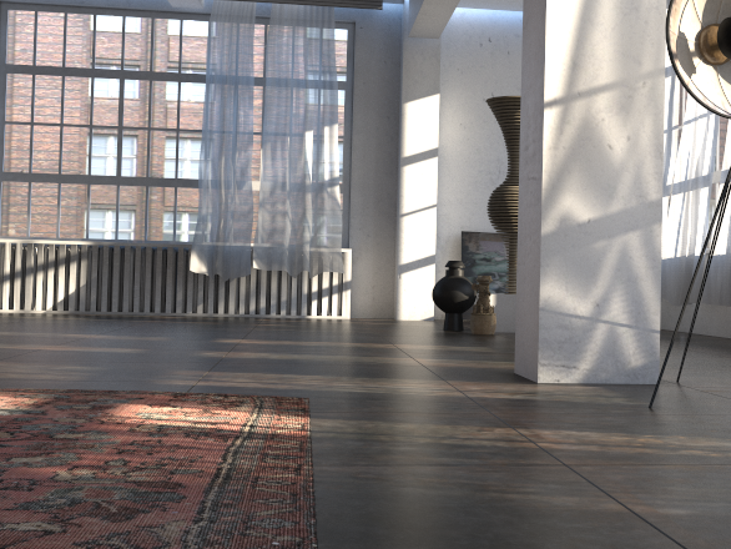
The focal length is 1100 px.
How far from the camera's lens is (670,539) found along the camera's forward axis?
6.36 feet

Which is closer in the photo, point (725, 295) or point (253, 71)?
point (725, 295)

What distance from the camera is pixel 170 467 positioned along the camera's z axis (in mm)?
2624

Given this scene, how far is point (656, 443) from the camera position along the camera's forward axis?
3.15 metres

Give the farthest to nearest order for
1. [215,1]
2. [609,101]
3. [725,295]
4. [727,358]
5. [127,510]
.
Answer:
[215,1], [725,295], [727,358], [609,101], [127,510]

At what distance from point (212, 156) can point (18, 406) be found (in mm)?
10224

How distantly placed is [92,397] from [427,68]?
33.7 feet

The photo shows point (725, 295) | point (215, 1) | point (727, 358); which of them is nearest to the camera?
point (727, 358)

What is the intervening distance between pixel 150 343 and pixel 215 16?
7.01 meters

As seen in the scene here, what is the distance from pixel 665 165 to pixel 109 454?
993 cm

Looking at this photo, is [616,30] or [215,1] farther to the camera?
[215,1]

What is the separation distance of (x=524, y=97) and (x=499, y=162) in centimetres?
857

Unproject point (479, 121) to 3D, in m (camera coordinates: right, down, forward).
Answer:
(1.46, -1.96, 14.07)

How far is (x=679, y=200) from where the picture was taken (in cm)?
1123

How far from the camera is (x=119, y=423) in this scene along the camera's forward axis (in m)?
3.35

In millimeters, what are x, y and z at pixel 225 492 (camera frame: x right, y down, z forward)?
(-287, 450, 2336)

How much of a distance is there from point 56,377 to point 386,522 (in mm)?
3233

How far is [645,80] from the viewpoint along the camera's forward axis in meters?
5.13

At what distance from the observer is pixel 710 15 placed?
188 inches

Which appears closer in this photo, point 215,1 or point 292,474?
point 292,474

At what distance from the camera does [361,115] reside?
14.0 m

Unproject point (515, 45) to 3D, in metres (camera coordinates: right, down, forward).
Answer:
(1.94, -2.96, 14.10)

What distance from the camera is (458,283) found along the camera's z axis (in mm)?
10766
